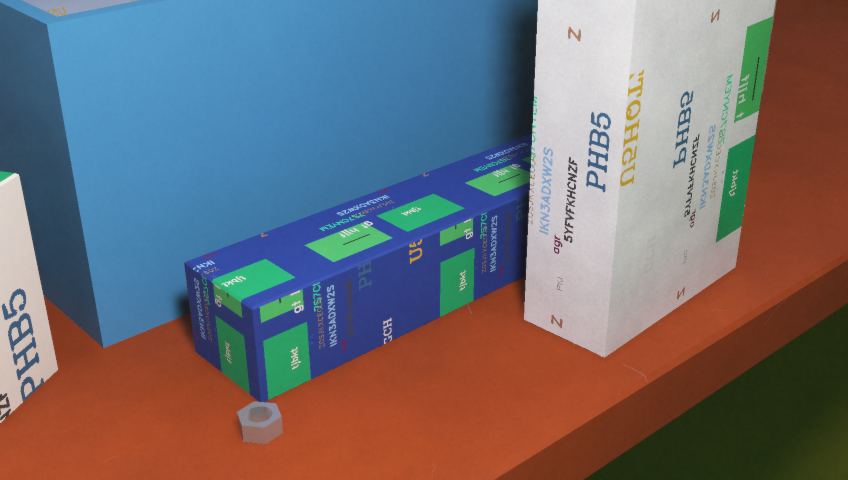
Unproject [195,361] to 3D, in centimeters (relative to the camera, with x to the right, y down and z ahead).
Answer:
(-8.1, 4.3, 37.6)

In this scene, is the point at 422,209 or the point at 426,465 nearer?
the point at 426,465

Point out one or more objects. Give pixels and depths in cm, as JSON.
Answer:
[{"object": "box", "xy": [361, 271], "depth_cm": 36.2}]

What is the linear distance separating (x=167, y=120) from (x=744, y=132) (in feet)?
0.697

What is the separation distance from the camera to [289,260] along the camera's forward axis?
1.189 feet

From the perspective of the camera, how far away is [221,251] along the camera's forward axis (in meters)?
0.368

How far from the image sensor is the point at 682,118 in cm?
36.0

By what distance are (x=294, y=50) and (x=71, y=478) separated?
6.78 inches

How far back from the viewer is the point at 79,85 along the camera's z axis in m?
0.342

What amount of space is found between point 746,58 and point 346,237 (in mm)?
158

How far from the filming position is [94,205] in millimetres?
361

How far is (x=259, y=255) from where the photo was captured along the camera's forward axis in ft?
1.200

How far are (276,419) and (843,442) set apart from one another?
0.832 meters

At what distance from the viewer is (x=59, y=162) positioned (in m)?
0.358

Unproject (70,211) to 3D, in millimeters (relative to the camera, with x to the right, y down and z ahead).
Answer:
(-122, -10, 365)

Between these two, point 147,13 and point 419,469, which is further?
point 147,13

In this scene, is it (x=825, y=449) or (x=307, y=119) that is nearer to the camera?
(x=307, y=119)

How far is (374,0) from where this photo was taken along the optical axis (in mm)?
413
